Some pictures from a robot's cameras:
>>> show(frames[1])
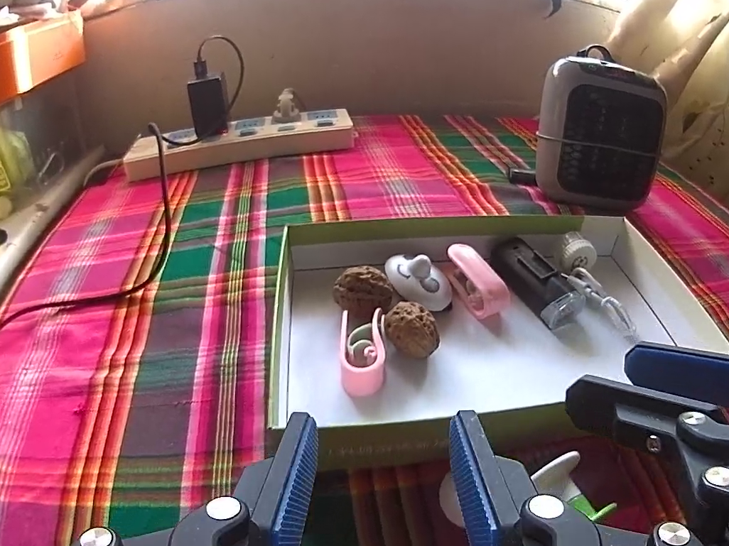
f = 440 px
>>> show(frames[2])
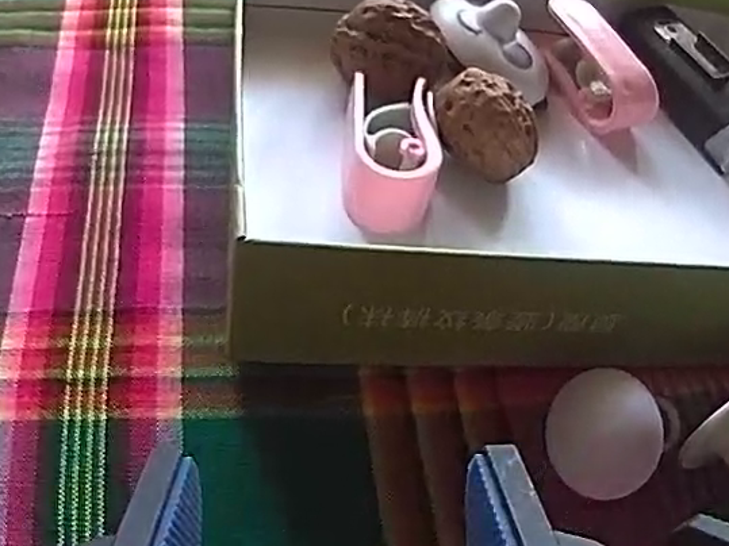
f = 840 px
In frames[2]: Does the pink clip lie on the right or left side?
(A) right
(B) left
A
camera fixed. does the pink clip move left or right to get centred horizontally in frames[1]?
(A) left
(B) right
A
